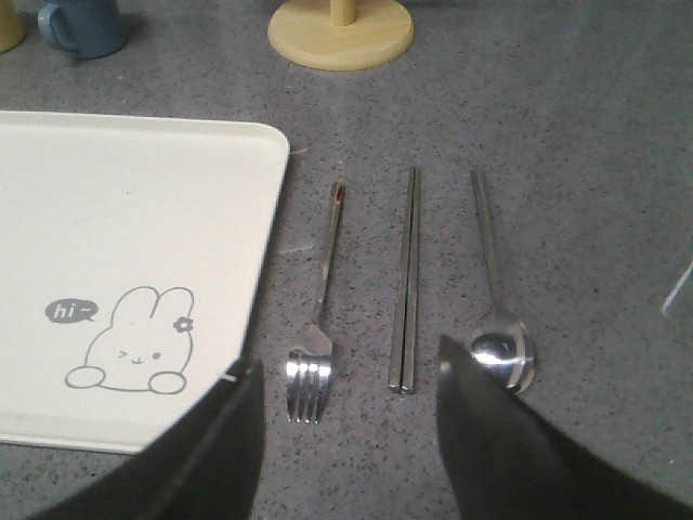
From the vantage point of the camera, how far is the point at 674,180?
0.40 m

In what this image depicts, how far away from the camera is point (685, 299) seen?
1.080 ft

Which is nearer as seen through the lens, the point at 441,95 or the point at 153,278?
the point at 153,278

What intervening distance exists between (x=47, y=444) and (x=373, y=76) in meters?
0.39

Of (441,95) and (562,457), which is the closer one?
(562,457)

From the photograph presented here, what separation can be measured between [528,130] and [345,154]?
0.15 m

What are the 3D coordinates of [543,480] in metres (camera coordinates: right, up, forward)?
(0.025, -0.030, 0.068)

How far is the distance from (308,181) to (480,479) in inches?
13.09

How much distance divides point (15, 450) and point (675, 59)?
60.6 cm

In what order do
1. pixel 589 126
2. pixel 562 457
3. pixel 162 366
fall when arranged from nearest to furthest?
pixel 562 457
pixel 162 366
pixel 589 126

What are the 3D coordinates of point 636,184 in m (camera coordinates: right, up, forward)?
(0.216, 0.046, 0.397)

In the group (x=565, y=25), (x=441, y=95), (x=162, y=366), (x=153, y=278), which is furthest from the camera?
(x=565, y=25)

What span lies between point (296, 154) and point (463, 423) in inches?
13.86

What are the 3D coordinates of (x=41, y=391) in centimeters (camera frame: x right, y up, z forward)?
(-16.5, -7.9, 29.5)

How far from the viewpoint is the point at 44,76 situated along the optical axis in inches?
19.80

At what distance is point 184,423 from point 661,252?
0.36 meters

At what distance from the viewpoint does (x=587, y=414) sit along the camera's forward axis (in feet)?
0.93

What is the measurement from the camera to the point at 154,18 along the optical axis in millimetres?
575

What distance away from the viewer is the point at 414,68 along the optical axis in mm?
505

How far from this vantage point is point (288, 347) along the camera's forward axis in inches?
12.28

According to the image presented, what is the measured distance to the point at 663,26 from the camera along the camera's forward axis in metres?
0.55

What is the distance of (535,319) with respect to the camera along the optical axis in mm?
322

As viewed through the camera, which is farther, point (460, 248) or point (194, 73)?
point (194, 73)
